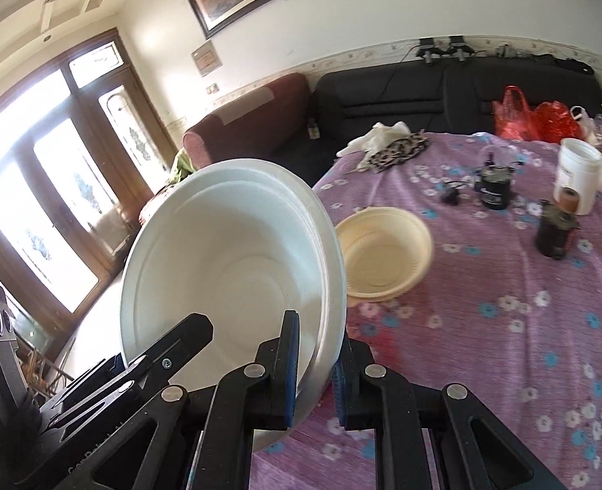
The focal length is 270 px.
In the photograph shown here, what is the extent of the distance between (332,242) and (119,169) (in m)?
3.261

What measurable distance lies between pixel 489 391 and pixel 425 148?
0.530 meters

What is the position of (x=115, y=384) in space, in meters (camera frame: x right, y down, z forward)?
(-0.078, 0.058, 0.080)

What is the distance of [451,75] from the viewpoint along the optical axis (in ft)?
3.279

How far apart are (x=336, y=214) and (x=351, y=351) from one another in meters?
0.404

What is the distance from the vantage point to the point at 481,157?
1.477 ft

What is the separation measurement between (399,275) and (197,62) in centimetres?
268.6

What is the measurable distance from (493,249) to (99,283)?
3.292m

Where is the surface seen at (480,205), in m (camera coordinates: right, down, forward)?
(0.297, -0.067, 0.368)

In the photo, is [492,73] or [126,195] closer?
[492,73]

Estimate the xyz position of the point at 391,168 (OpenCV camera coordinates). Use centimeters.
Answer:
(19.3, -16.4, 53.5)

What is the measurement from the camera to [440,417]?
5.8 cm

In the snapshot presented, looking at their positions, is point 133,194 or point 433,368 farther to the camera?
point 133,194

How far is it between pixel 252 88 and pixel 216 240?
7.471 feet

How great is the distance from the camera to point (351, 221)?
374 mm

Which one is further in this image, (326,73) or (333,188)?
(326,73)

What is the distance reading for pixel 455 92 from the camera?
1.017m

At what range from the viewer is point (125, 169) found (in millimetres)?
2514

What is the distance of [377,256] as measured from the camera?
367mm

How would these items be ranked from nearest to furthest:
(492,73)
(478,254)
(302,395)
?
(302,395), (478,254), (492,73)

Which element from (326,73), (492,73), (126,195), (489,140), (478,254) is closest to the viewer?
(478,254)

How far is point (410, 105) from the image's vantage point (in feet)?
3.997

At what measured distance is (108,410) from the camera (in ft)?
0.195
